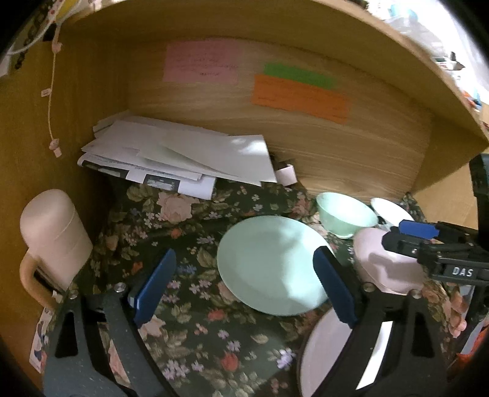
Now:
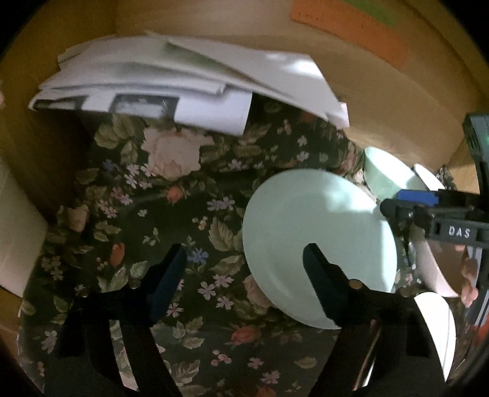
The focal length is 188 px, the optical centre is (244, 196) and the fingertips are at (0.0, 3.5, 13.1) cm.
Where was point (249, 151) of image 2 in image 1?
[221, 206]
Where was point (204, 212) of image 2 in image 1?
[194, 244]
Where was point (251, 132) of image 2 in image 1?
[220, 195]
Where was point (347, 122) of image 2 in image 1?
[294, 179]
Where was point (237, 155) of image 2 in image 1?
[214, 209]
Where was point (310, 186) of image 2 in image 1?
[267, 227]
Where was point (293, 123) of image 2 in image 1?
[247, 187]
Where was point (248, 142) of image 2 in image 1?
[219, 201]
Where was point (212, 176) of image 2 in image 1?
[199, 222]
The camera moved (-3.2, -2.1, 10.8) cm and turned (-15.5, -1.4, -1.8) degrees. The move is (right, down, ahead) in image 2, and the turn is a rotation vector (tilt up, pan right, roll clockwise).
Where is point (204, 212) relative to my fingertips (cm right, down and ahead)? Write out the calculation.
Same point in image 1: (194, 244)
Lens distortion: too large to triangulate
Depth by eye ≈ 18.3 cm
Right of the camera = (x − centre x) × depth / focal length = (204 − 244) × 18.3 / 188 = -3.9 cm
Down from the camera = (y − centre y) × depth / focal length = (212 − 196) × 18.3 / 188 = 1.6 cm
Offset = (right, down, depth) − fingertips = (-3.9, 1.6, 18.3) − (0.0, 3.5, 13.1) = (-3.9, -1.9, 5.2) cm
If I closed now, would that point be between the fingertips? no
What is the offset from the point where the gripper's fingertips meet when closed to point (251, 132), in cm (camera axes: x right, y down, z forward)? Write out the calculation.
Same point in image 1: (220, 195)
Lens distortion: small
Without the rotation = (220, 195) rotated by (15.5, 1.4, 1.8) degrees = (225, 142)
Parallax in x = 225 − 251 = -26 px
Pixels from centre = 225 − 244 = -19 px
Depth = (focal length × move right − pixels from centre × move ahead) / parallax = (188 × (-3.2) − (-19) × 10.8) / (-26) = (-601.6 − (-205.2)) / (-26) = -396.4 / (-26) = 15.2 cm
Right of the camera ≈ 0.6 cm
Down from the camera ≈ -5.5 cm
Offset = (right, down, depth) − fingertips = (0.6, -5.5, 15.2) − (0.0, 3.5, 13.1) = (0.6, -9.0, 2.1) cm
If I closed now, would that point be between the fingertips? no
